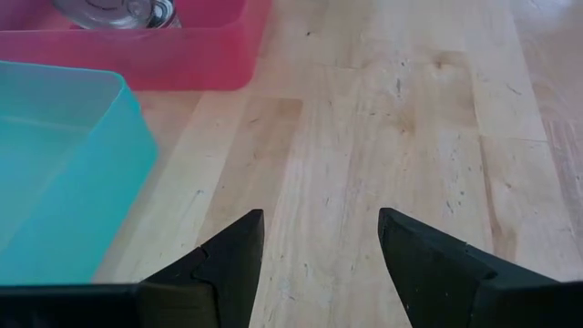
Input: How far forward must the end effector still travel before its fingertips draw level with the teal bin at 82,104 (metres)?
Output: 0.134 metres
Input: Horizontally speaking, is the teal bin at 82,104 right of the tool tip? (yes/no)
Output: No
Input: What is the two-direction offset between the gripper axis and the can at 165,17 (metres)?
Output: Left by 0.133 metres / up by 0.094 metres
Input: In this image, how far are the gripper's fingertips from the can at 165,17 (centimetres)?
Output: 26.7 centimetres
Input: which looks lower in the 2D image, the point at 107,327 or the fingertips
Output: The point at 107,327
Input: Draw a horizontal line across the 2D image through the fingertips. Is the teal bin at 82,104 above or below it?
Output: Above
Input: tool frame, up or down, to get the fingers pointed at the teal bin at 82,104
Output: Up
